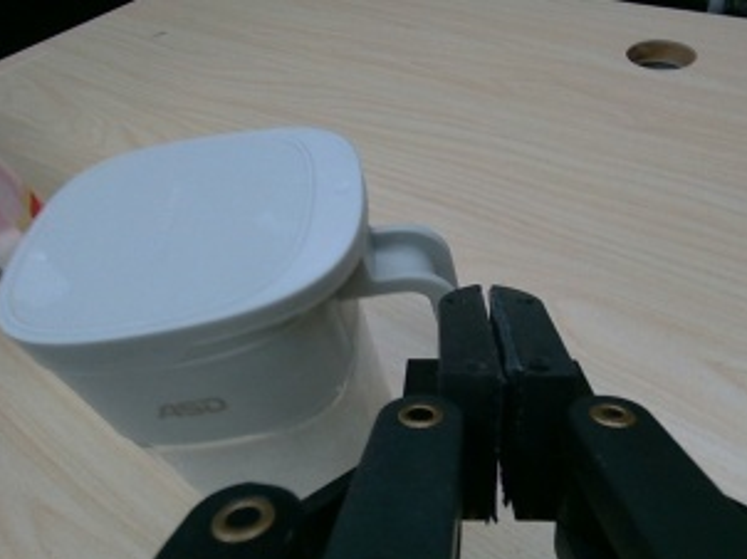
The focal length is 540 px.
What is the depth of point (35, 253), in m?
0.116
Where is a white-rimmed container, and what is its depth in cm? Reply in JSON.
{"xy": [201, 256], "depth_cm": 11.2}
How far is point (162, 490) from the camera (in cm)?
20.8
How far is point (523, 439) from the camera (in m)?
0.080
